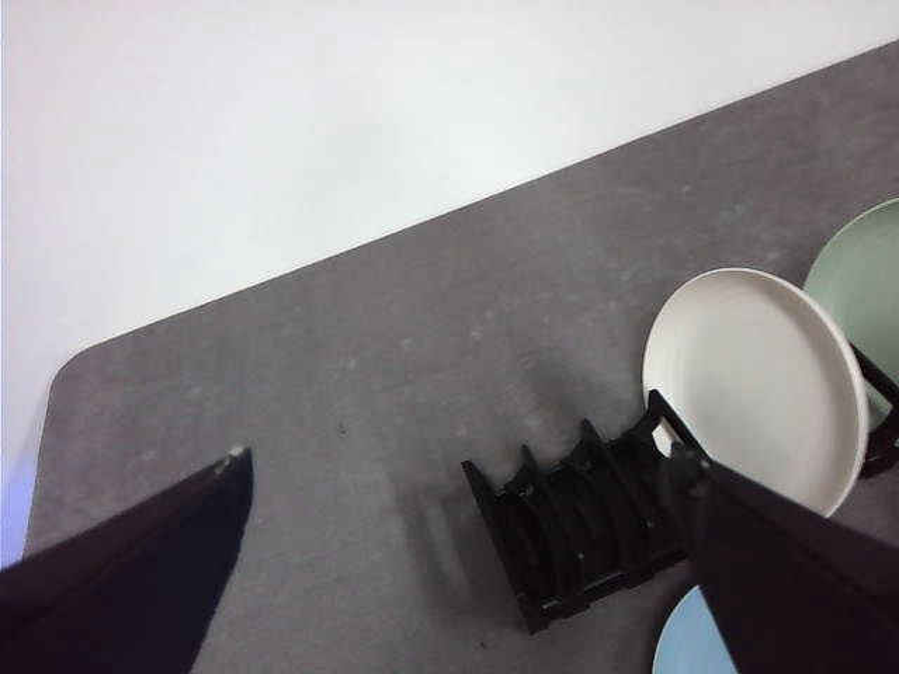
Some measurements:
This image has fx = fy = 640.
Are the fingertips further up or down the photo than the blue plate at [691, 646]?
The fingertips are further up in the photo.

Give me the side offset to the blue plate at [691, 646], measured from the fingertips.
2.8cm to the right, roughly.

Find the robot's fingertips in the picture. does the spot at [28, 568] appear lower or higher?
In the picture, the spot at [28, 568] appears lower than the robot's fingertips.

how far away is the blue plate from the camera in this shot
The camera is 7.8cm from the blue plate.

